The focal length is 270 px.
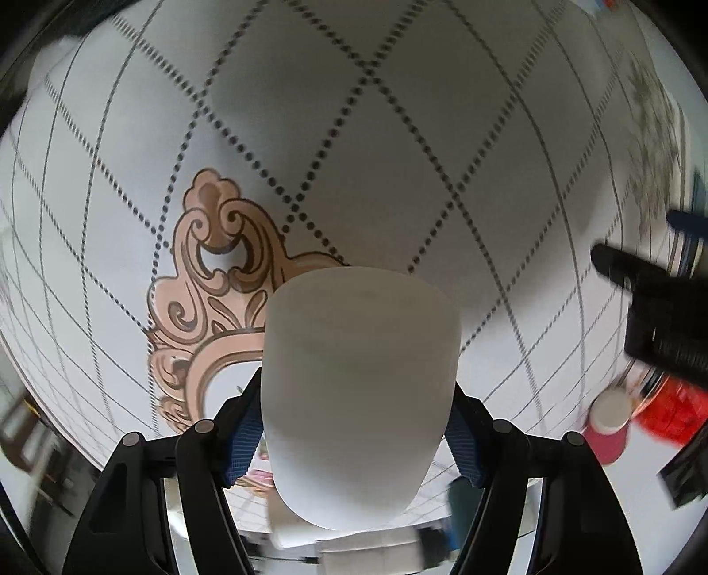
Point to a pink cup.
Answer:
(609, 424)

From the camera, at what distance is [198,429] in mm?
70

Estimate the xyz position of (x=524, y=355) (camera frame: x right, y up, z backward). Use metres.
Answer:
(0.113, -0.037, -0.150)

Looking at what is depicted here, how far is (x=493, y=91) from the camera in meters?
0.076

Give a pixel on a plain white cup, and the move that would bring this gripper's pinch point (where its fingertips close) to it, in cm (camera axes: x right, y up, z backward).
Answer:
[358,398], offset (0.1, 0.6, 5.0)

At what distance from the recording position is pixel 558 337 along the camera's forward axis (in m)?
0.146

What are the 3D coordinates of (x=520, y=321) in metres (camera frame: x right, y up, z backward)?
(0.096, -0.013, -0.134)

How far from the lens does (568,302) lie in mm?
131

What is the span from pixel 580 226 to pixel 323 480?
6.69 inches

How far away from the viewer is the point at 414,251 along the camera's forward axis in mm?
110

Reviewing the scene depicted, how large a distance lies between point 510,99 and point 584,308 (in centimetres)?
14.3

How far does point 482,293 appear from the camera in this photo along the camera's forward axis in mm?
122

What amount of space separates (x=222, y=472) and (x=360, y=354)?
0.181ft

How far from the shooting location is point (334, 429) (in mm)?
79

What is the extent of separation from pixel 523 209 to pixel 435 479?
0.281 metres

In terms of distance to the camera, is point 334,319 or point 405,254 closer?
point 334,319

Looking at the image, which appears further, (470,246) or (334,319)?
(470,246)

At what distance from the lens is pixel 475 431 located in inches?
2.89

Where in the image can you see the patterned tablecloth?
[354,146]
